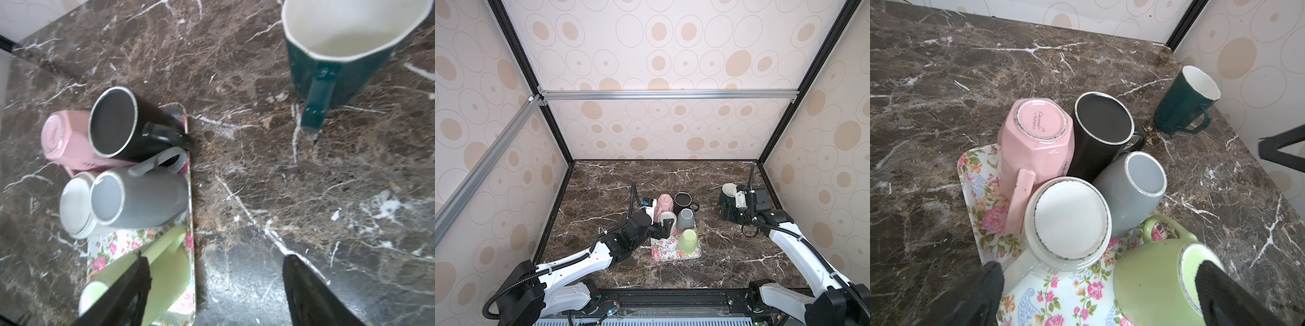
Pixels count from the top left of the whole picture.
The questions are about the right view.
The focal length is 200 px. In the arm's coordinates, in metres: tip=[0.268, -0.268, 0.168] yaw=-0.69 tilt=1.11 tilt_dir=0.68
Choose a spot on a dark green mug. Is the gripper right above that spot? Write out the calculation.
Dark green mug: pixel (1179, 106)
Where the gripper would land: (1042, 294)
Error right in the picture ≈ 0.199 m
Error up in the picture ≈ 0.279 m
Picture right, in the arm's axes = (cos(yaw), sin(yaw)) = (cos(-0.69), sin(-0.69)) = (0.771, -0.637)
Picture up, in the arm's axes = (-sin(yaw), cos(yaw)) = (0.637, 0.771)
Move = error right × picture right + error up × picture up = 0.199 × (0.771, -0.637) + 0.279 × (0.637, 0.771) = (0.331, 0.088) m
Target = tip + move = (0.268, -0.268) + (0.331, 0.088) = (0.599, -0.180) m
Length of the move = √(0.331² + 0.088²) = 0.342 m
Lined up (within 0.02 m)? 0.342 ≥ 0.02, so no
